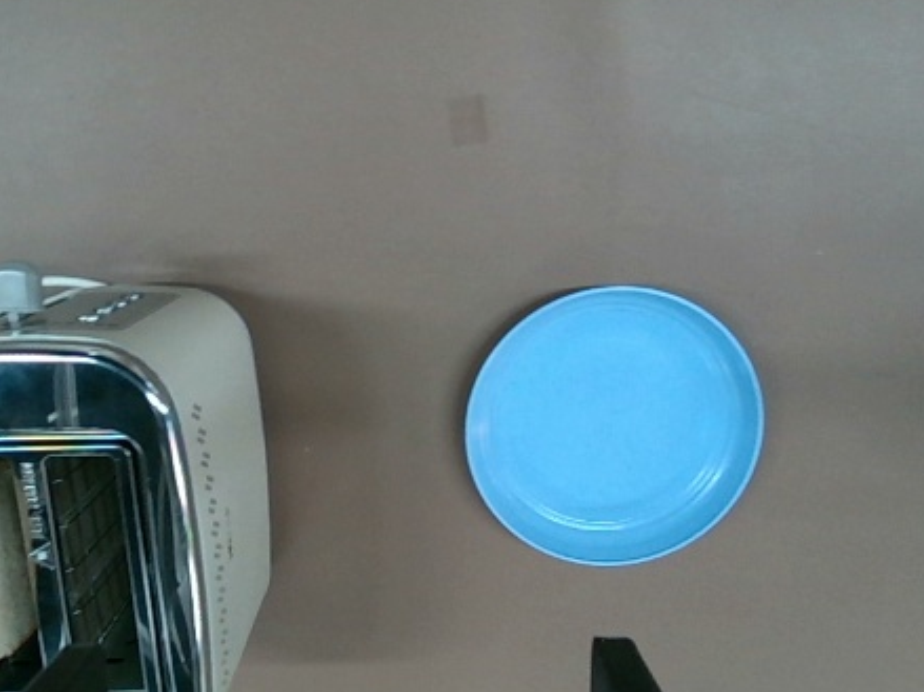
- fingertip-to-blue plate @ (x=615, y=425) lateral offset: Right 15.3 cm.
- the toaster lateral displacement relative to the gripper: Left 9.4 cm.
